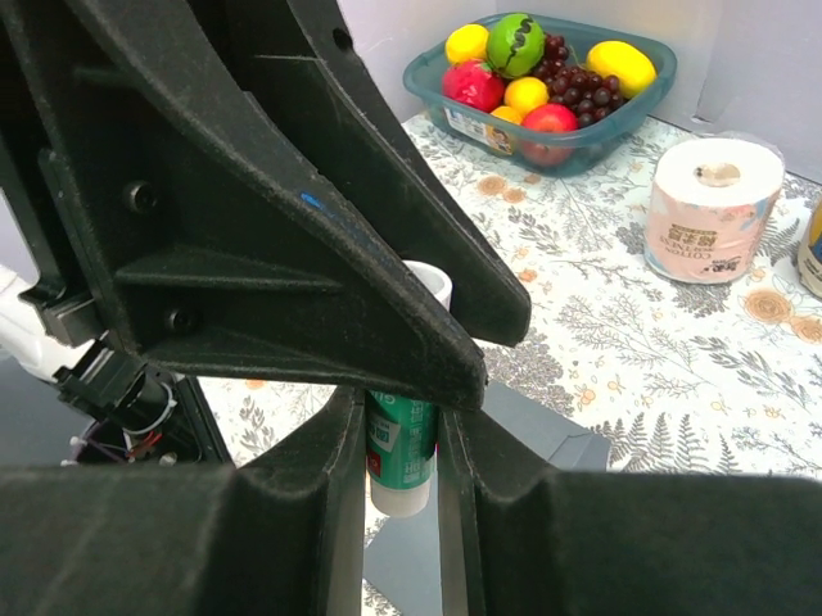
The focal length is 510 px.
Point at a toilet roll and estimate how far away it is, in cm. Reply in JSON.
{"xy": [717, 185], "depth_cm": 46.3}
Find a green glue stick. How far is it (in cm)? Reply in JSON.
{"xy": [401, 424], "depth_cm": 11.1}
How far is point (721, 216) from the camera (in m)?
0.451
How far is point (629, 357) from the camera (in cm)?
49.6
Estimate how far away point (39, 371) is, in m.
0.453
